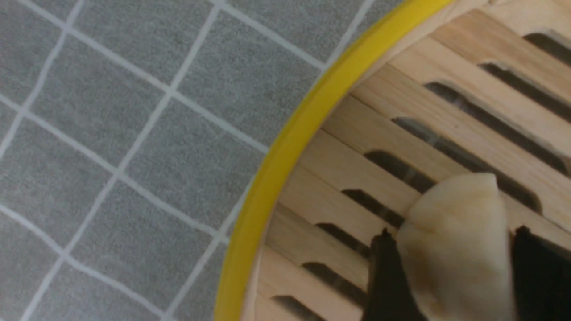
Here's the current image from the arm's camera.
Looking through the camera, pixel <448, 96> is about 122 millimetres away.
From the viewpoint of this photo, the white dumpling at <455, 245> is 113 millimetres away.
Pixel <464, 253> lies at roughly 112 millimetres from the camera.
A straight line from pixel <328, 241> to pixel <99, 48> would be 114 millimetres long.
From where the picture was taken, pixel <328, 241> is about 124 millimetres away.
